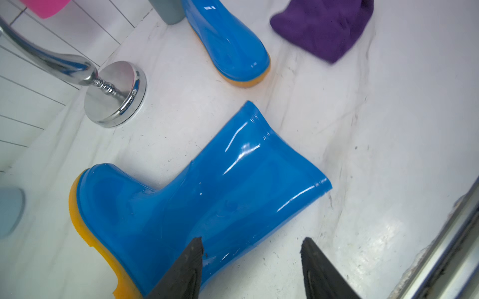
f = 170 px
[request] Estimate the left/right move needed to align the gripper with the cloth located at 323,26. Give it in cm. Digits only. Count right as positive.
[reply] 12.1
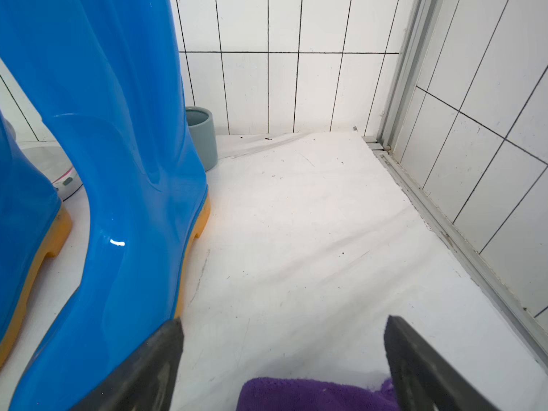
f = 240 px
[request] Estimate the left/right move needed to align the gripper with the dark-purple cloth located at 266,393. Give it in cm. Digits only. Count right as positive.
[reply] -1.1
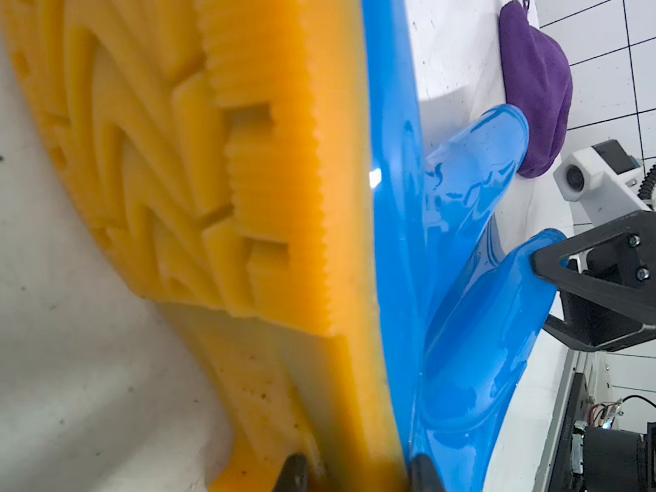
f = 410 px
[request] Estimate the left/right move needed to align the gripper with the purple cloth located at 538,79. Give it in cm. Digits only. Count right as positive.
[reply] 18.4
